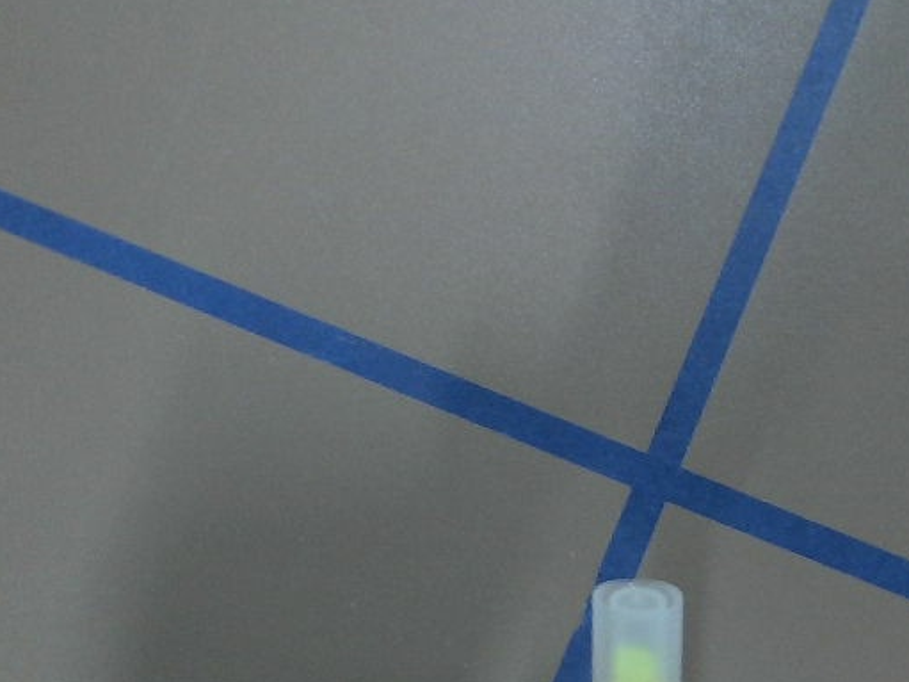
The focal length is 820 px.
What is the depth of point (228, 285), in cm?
22.4
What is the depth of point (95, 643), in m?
0.221
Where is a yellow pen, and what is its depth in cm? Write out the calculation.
Location: (635, 668)
Endpoints: (593, 678), (682, 678)
Size in pixels = 682 - 593 = 89 px
Physical size ≈ 1.6 cm
Depth = focal length × physical size / size in pixels = 820 × 1.6 / 89 = 14.7 cm
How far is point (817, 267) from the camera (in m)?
0.227
